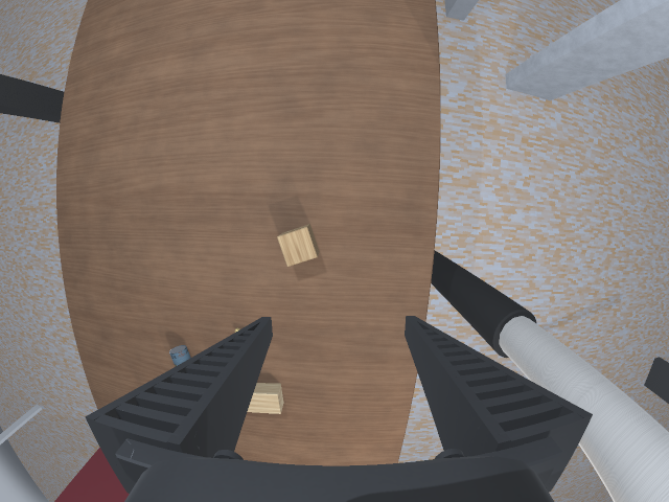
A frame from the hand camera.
- Who is nearer to the camera, the cube @ (x=298, y=245) or pixel (x=640, y=294)? Answer in a sentence.
- Of the cube @ (x=298, y=245) and pixel (x=640, y=294), the lower depth value goes to the cube @ (x=298, y=245).
- How much greater is the camera distance to pixel (x=583, y=141) than to pixel (x=113, y=1)? Answer in a sentence.
- The extra depth of pixel (x=583, y=141) over pixel (x=113, y=1) is 88.4 cm.
- Which is more close to camera, pixel (x=600, y=278) or pixel (x=182, y=92)? Answer in a sentence.
- Of pixel (x=600, y=278) and pixel (x=182, y=92), the shallower in depth is pixel (x=182, y=92).
- From where this photo was taken, how far away is the block @ (x=267, y=398)? Answer in a sentence.
- From the lens, the block @ (x=267, y=398) is about 45.4 cm away.
- What distance is pixel (x=314, y=265) from the camera at? Answer in a sentence.
- Seen from the camera, pixel (x=314, y=265) lies at a depth of 44.4 cm.
- I'd like the distance from the camera to pixel (x=105, y=321). Answer in a sentence.
- In this image, the depth of pixel (x=105, y=321) is roughly 47.5 cm.
